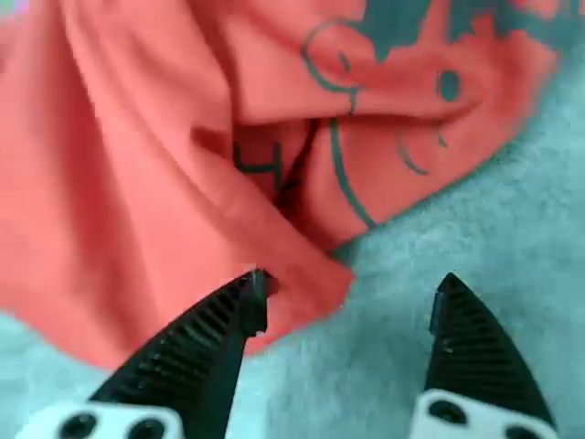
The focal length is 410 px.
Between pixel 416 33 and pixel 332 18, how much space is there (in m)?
0.030

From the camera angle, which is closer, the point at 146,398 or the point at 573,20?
the point at 146,398

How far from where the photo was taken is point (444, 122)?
0.150 meters

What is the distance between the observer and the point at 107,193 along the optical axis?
16.1 cm

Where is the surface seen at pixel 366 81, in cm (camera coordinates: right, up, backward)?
(3.0, 4.6, -14.5)

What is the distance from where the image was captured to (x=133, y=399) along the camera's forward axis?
0.081 m

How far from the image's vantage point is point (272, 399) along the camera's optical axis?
0.567 feet

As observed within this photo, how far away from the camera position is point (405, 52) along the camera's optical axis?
146 millimetres

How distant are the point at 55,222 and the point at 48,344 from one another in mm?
59

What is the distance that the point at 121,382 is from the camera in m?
0.085

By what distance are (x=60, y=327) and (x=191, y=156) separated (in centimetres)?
8.9

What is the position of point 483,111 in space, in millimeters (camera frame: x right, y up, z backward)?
(72, 36, -147)

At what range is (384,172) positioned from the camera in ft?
0.499

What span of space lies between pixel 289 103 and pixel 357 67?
0.089 ft

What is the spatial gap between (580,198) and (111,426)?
0.542 ft

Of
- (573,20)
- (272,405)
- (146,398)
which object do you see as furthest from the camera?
(272,405)

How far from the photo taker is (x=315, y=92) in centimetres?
14.6

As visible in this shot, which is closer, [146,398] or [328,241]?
[146,398]

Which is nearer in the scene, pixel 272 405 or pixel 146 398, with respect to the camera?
pixel 146 398

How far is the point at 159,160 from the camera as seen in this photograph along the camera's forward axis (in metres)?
0.142

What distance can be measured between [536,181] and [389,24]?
0.077 meters

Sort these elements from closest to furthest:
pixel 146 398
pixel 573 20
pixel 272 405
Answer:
pixel 146 398
pixel 573 20
pixel 272 405

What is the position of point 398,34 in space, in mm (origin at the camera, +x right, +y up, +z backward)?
(41, 62, -145)
